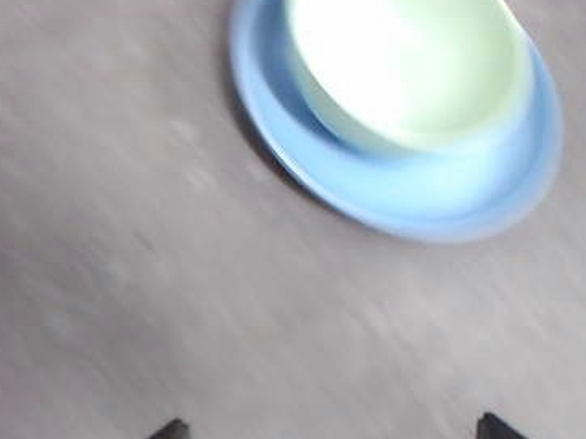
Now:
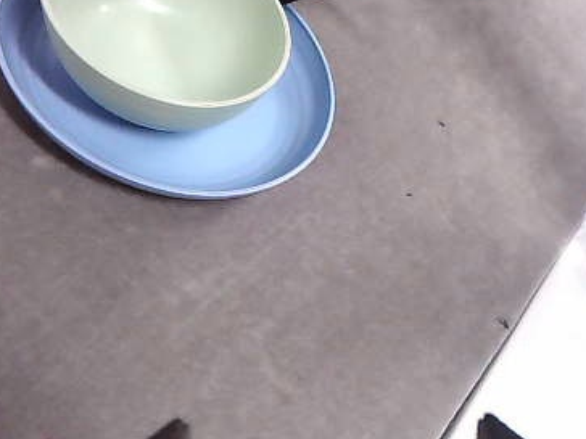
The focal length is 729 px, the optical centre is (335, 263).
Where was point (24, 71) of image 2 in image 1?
[254, 77]
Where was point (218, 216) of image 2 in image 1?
[416, 255]
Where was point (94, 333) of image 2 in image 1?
[281, 353]
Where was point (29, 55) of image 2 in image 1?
[261, 61]
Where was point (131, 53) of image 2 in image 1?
[354, 68]
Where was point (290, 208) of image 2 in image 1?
[487, 250]
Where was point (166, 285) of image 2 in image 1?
[354, 314]
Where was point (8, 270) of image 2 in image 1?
[213, 278]
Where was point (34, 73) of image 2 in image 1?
[264, 81]
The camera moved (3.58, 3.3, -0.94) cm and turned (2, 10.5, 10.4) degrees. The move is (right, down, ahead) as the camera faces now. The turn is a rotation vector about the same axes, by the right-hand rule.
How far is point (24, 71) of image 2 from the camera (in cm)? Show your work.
Match in image 1: (254, 77)
Lens distortion: small
Without the rotation = (254, 77) rotated by (-2, -10.5, -10.4) degrees = (85, 127)
Parallax in x = 85 − 24 = 61 px
Pixels from centre = 85 − 335 = -250 px
Depth = (focal length × move right − pixels from centre × move ahead) / parallax = (729 × 3.58 − (-250) × (-0.94)) / 61 = (2609.82 − 235) / 61 = 2374.82 / 61 = 38.9 cm
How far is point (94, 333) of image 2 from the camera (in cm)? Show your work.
Match in image 1: (281, 353)
Lens distortion: small
Without the rotation = (281, 353) rotated by (-2, -10.5, -10.4) degrees = (164, 403)
Parallax in x = 164 − 94 = 70 px
Pixels from centre = 164 − 335 = -171 px
Depth = (focal length × move right − pixels from centre × move ahead) / parallax = (729 × 3.58 − (-171) × (-0.94)) / 70 = (2609.82 − 160.74) / 70 = 2449.08 / 70 = 35.0 cm
